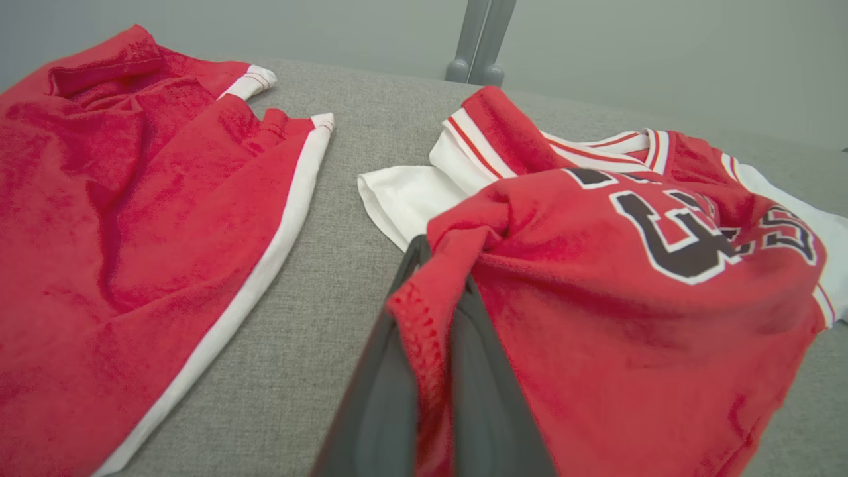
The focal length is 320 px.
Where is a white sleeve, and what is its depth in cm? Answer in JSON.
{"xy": [407, 193], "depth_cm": 19.1}
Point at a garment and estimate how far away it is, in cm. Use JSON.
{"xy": [157, 194], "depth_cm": 16.9}
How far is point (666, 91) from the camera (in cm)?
61.3
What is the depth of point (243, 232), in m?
0.158
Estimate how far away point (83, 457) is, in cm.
10.5
